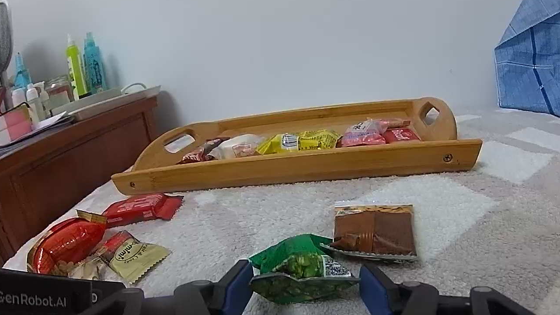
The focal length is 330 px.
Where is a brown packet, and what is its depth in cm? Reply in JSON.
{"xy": [375, 236], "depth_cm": 18.0}
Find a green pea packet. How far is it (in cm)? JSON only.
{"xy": [300, 275], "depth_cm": 14.1}
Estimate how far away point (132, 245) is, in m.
0.22
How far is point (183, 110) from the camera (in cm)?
78.6
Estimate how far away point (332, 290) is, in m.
0.14
